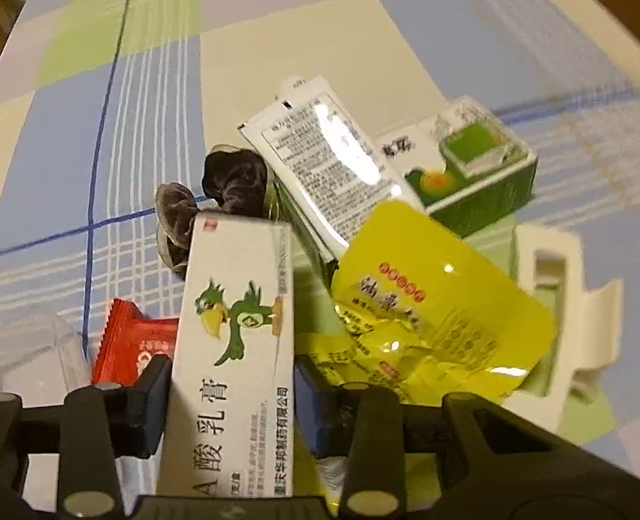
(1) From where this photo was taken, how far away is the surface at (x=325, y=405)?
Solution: approx. 10.9 centimetres
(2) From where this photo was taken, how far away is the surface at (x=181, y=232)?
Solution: approx. 20.8 centimetres
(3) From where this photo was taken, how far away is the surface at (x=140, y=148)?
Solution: approx. 28.1 centimetres
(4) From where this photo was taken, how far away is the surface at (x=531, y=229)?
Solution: approx. 19.0 centimetres
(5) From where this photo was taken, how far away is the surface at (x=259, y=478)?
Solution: approx. 12.4 centimetres
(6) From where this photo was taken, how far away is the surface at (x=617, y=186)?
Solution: approx. 22.9 centimetres
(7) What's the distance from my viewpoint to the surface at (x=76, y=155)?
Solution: approx. 28.5 centimetres
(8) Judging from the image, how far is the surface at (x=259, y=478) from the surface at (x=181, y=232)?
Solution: approx. 12.0 centimetres
